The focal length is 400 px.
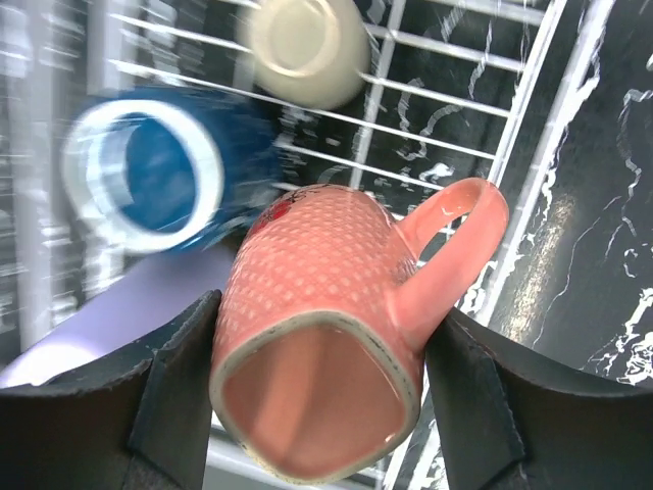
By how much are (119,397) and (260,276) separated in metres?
0.053

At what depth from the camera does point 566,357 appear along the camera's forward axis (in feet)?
1.060

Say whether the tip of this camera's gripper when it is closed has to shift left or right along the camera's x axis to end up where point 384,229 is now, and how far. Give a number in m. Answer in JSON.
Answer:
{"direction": "right", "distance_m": 0.020}

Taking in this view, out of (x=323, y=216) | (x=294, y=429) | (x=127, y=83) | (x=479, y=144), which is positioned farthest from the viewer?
(x=127, y=83)

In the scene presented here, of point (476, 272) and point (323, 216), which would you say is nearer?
point (476, 272)

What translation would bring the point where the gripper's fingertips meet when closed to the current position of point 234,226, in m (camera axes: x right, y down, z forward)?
(-0.049, -0.032, 0.063)

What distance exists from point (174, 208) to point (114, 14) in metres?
0.205

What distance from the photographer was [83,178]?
190mm

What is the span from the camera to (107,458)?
6.5cm

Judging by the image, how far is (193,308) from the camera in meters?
0.124

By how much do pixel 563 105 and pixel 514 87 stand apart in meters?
0.036

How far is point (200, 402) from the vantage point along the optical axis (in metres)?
0.108

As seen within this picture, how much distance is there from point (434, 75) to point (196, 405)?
0.850 feet

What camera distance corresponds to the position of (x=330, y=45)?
190 millimetres

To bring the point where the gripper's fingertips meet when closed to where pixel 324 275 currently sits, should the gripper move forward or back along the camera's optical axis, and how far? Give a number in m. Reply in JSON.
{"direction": "back", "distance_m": 0.043}

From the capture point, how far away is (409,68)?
0.277 meters

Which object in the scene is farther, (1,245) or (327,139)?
(1,245)

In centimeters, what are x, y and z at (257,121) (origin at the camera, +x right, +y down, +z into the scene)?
(-4.4, -7.7, 24.1)

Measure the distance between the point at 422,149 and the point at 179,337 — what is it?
0.239m

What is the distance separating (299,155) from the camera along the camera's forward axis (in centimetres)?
30.5

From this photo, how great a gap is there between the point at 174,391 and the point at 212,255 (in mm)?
196

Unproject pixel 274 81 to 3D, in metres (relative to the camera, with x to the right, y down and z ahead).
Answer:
(-0.028, -0.084, 0.200)

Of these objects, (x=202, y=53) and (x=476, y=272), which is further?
(x=202, y=53)

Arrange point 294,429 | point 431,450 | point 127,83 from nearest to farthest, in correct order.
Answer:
point 294,429
point 127,83
point 431,450

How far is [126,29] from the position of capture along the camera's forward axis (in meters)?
0.296

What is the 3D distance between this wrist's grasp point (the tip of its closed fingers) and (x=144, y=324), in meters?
0.111

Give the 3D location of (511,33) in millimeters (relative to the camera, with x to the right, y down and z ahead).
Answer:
(120, -143, 262)
